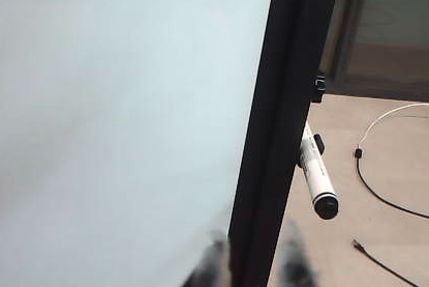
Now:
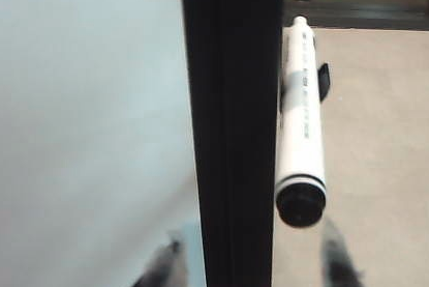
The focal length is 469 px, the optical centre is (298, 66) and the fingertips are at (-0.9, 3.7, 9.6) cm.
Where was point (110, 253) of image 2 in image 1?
[166, 259]
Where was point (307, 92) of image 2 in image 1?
[315, 151]
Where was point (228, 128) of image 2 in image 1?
[267, 173]
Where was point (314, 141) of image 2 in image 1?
[327, 177]
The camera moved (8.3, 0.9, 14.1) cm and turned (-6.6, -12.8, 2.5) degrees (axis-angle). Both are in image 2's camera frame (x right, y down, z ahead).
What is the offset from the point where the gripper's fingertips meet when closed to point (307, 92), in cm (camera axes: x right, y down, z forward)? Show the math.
Match in image 1: (315, 151)
Lens distortion: small
Without the rotation = (315, 151) rotated by (6.6, 12.8, -2.5) degrees = (424, 95)
Shift in x = 424 − 307 = 117 px
Pixels from centre = 424 − 298 = 126 px
Depth = (focal length × move right − pixels from centre × move ahead) / shift = (469 × 8.3 − 126 × 14.1) / 117 = (3892.7 − 1776.6) / 117 = 2116.1 / 117 = 18.1 cm
Right of the camera = (x − centre x) × depth / focal length = (307 − 298) × 18.1 / 469 = 0.3 cm
Down from the camera = (y − centre y) × depth / focal length = (92 − 66) × 18.1 / 469 = 1.0 cm
Offset = (right, down, depth) − fingertips = (0.3, 1.0, 18.1) − (-0.9, 3.7, 9.6) = (1.2, -2.7, 8.5) cm
Between the fingers? no
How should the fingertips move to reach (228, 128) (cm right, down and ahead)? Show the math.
Match in image 1: (267, 173)
Lens distortion: small
Without the rotation = (267, 173) rotated by (6.6, 12.8, -2.5) degrees = (376, 117)
Shift in x = 376 − 228 = 148 px
Pixels from centre = 376 − 298 = 78 px
Depth = (focal length × move right − pixels from centre × move ahead) / shift = (469 × 8.3 − 78 × 14.1) / 148 = (3892.7 − 1099.8) / 148 = 2792.9 / 148 = 18.9 cm
Right of the camera = (x − centre x) × depth / focal length = (228 − 298) × 18.9 / 469 = -2.8 cm
Down from the camera = (y − centre y) × depth / focal length = (128 − 66) × 18.9 / 469 = 2.5 cm
Offset = (right, down, depth) − fingertips = (-2.8, 2.5, 18.9) − (-0.9, 3.7, 9.6) = (-1.9, -1.2, 9.3) cm
Between the fingers? no
